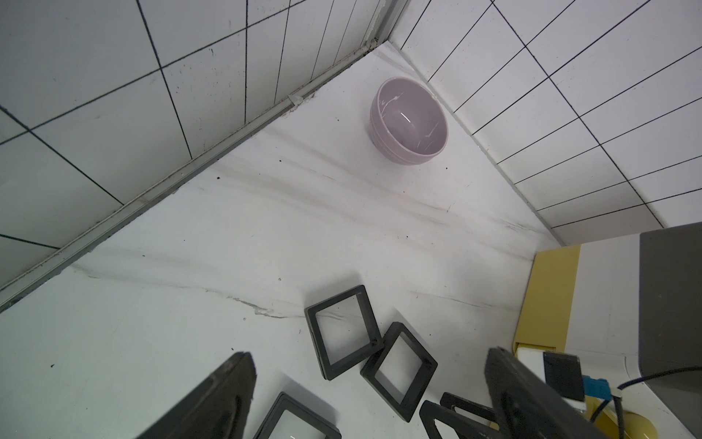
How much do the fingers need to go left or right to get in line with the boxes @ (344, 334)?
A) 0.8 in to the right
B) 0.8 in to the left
B)
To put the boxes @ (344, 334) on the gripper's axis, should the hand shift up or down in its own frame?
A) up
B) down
B)
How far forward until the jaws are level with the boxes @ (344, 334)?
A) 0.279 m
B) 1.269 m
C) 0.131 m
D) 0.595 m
C)
